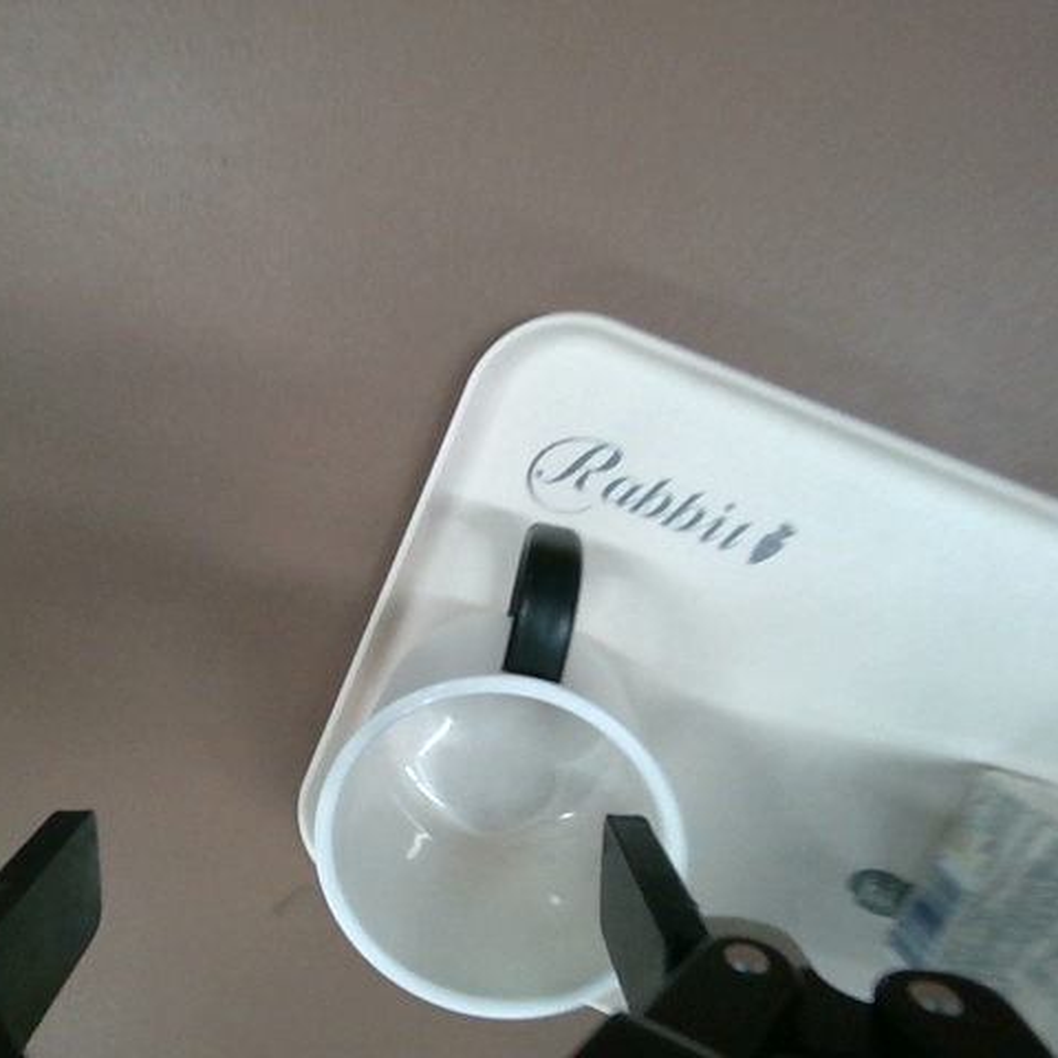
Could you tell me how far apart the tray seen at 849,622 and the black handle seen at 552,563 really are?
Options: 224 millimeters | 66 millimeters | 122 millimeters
122 millimeters
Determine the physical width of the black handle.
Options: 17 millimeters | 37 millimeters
17 millimeters
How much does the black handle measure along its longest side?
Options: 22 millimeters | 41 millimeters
41 millimeters
